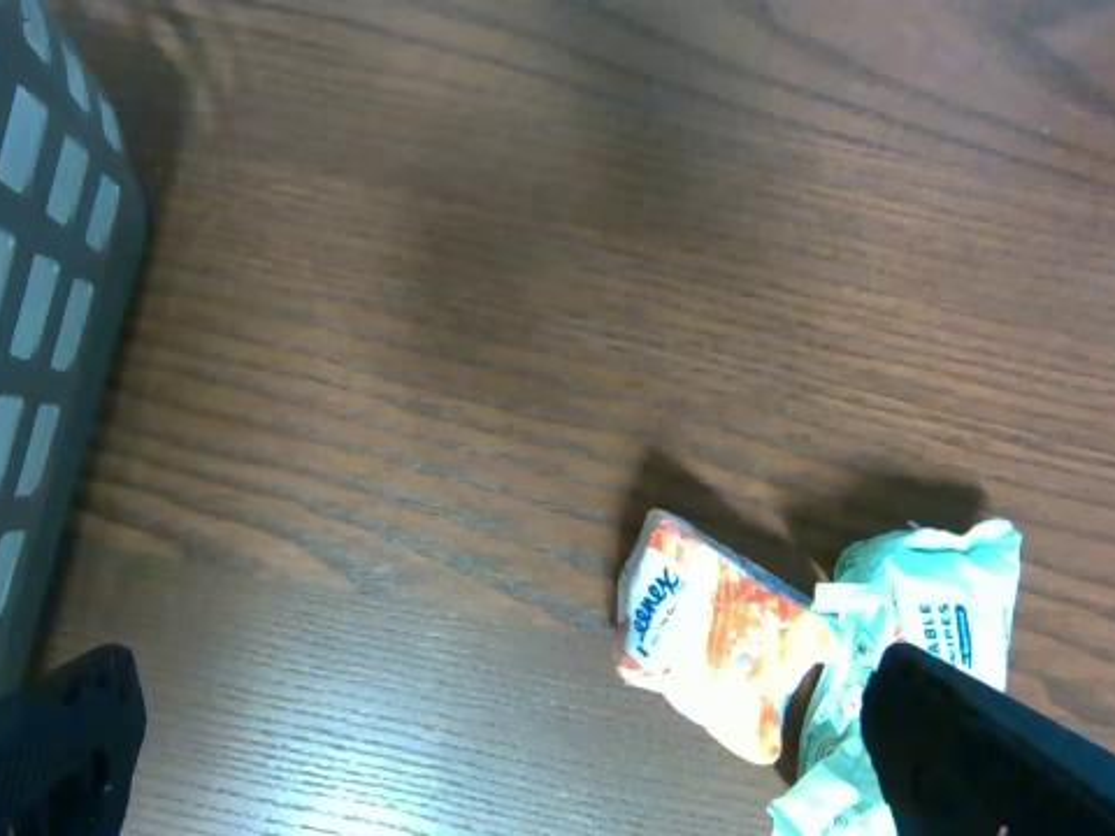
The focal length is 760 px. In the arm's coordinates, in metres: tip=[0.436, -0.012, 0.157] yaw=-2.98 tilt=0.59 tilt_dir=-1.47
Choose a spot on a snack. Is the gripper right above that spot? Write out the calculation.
Snack: pixel (730, 639)
Going straight down, the gripper lands at: (480, 582)
Error right in the image ≈ 0.072 m
Error up in the image ≈ -0.012 m
Image right, in the arm's axes = (cos(yaw), sin(yaw)) = (cos(-2.98), sin(-2.98)) = (-0.987, -0.161)
Image up, in the arm's axes = (-sin(yaw), cos(yaw)) = (0.161, -0.987)
Move = error right × image right + error up × image up = 0.072 × (-0.987, -0.161) + (-0.012) × (0.161, -0.987) = (-0.073, 0.000) m
New position = tip + move = (0.436, -0.012) + (-0.073, 0.000) = (0.363, -0.012) m
Length of the move = √((-0.073)² + 0.000²) = 0.073 m
Lined up (within 0.02 m)? 0.073 ≥ 0.02, so no
